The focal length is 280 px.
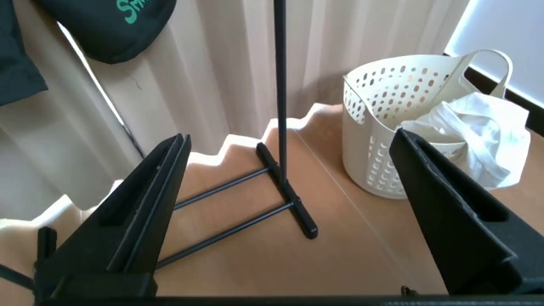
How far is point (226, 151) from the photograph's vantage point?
110.3 cm

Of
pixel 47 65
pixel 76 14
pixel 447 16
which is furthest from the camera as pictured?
pixel 447 16

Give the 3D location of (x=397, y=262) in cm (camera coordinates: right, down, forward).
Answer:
(36.7, 31.4, 79.7)

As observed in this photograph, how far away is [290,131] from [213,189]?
1.328 feet

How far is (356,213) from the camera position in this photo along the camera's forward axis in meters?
0.902

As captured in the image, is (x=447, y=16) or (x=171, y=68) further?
(x=447, y=16)

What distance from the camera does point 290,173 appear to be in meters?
1.022

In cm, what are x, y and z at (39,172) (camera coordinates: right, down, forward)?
(-64.7, 5.4, 77.8)

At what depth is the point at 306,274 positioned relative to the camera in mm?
788

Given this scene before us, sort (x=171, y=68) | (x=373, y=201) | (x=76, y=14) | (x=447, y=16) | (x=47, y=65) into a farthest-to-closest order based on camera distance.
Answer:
(x=447, y=16) > (x=373, y=201) > (x=171, y=68) > (x=47, y=65) > (x=76, y=14)

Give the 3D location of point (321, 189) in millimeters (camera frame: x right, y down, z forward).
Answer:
(180, 128, 966)

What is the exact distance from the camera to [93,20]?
0.421 meters

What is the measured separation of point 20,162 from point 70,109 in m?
0.212

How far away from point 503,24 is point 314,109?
78.7 centimetres

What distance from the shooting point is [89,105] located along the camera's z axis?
2.330 feet

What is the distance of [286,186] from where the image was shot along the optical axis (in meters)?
0.945

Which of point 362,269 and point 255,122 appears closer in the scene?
point 362,269

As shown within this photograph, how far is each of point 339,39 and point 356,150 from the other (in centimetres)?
42.4

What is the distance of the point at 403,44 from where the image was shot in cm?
115.4

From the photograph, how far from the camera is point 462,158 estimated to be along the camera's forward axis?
690 mm

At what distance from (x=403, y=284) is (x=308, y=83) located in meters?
0.732

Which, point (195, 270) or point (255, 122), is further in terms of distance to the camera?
point (255, 122)

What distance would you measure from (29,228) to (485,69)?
6.060 ft
